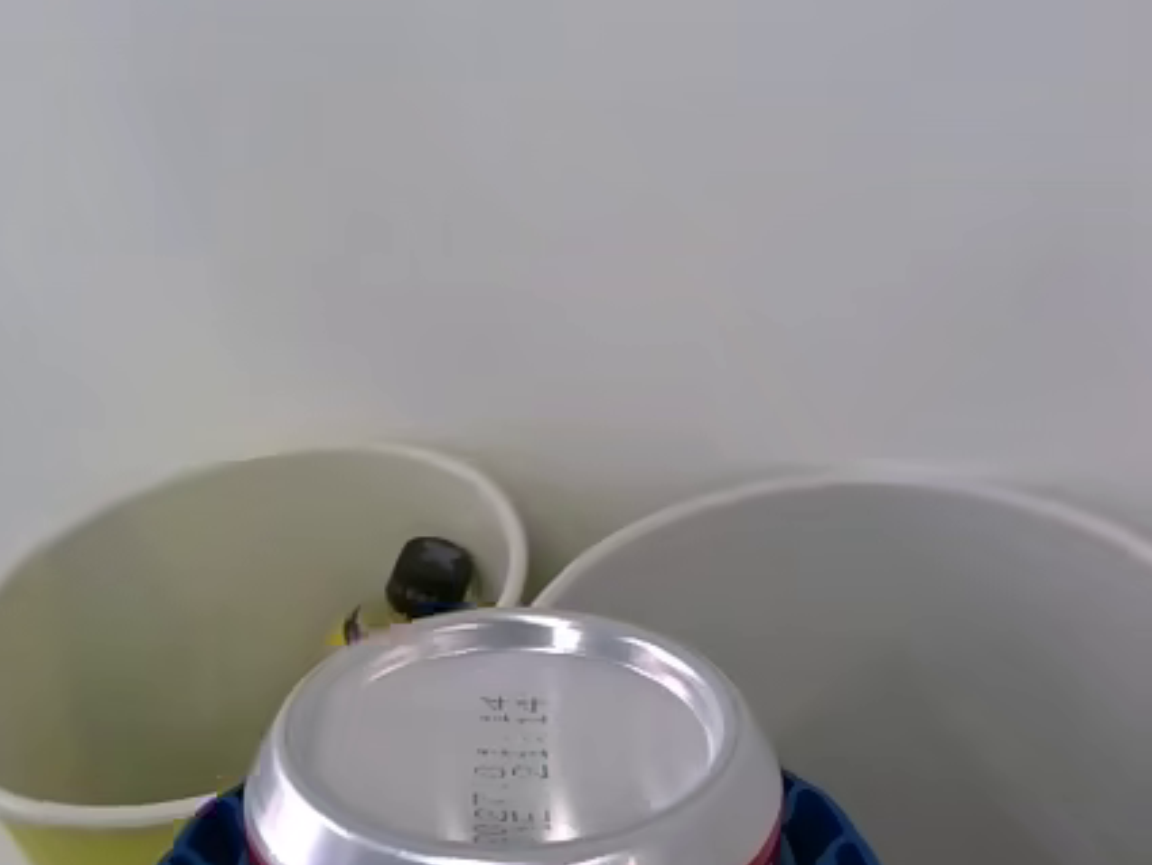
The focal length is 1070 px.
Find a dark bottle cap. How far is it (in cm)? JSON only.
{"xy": [429, 576], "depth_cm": 39.8}
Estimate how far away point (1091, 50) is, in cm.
29.6
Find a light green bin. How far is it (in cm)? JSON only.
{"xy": [85, 700], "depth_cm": 40.9}
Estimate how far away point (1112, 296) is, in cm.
31.6
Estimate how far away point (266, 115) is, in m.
0.403
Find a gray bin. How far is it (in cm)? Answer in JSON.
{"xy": [1009, 700], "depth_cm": 35.5}
